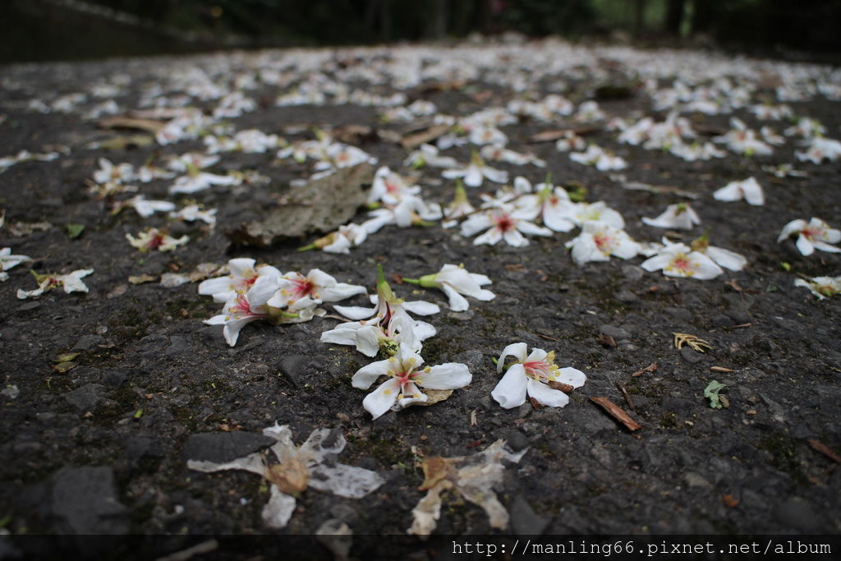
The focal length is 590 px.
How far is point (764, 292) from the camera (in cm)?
28.8
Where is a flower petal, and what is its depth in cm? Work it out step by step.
Position in the image: (446, 377)
Endpoints: (415, 379), (471, 374)
Apparent size = √((471 − 415)² + (379 − 374)²) = 56 px
Actual size ≈ 2.1 cm
Distance from the camera = focal length × actual size ÷ apparent size = 590 × 2.1 ÷ 56 = 22.1 cm
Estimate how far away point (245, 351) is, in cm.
23.9
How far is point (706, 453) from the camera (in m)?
0.193
